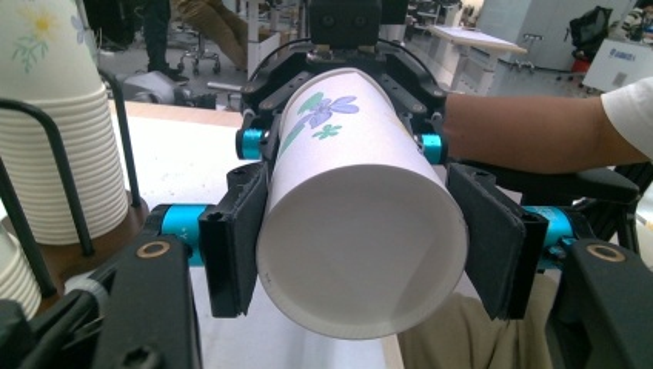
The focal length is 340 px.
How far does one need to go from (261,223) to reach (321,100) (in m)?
0.060

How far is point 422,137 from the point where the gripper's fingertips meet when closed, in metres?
0.072

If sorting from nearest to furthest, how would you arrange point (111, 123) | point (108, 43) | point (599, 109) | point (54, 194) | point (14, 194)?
point (14, 194) < point (54, 194) < point (111, 123) < point (599, 109) < point (108, 43)

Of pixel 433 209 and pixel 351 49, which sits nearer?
pixel 433 209

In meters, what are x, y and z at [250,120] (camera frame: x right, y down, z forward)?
(-0.040, -0.034, 0.176)

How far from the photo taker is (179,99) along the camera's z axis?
1.923 m

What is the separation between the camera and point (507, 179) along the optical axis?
0.374 metres

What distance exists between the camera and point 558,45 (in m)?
3.360

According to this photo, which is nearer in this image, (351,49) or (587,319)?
(587,319)

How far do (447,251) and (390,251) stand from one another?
1.4 centimetres

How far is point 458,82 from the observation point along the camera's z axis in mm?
3285

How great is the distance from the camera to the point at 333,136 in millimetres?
88

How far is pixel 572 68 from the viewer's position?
3.422 meters

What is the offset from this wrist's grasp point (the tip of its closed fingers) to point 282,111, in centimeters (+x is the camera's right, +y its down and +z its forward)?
(-3.3, -4.7, 6.7)

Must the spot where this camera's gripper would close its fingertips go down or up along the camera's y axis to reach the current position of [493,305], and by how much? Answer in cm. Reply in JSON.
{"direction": "down", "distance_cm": 2.1}

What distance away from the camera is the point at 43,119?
0.622 feet

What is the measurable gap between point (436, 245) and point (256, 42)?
276.8 cm

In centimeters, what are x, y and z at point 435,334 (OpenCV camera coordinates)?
(10.9, 15.1, 33.5)

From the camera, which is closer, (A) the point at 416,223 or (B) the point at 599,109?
(A) the point at 416,223

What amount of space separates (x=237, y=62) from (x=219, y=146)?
2.724 meters

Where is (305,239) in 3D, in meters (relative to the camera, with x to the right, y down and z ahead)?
(-0.005, 0.013, 0.080)

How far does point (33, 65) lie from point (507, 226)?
10.15 inches

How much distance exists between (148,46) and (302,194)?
3078mm

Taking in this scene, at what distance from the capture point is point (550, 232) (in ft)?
0.242

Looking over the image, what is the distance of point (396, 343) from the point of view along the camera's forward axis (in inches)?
9.03

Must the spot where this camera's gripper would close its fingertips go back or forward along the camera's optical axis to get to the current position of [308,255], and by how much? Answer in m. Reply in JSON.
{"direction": "back", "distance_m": 0.032}

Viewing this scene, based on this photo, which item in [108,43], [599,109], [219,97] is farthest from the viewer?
[108,43]
